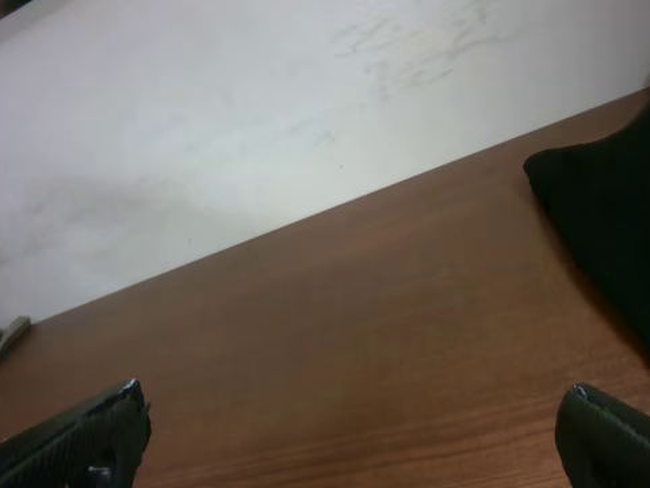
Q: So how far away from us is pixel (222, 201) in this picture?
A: ~64.4 cm.
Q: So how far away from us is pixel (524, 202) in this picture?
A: ~43.2 cm.
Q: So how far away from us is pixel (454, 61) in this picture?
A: ~52.5 cm.
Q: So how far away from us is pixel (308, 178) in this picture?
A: ~61.6 cm.
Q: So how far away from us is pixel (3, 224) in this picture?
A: ~69.8 cm.
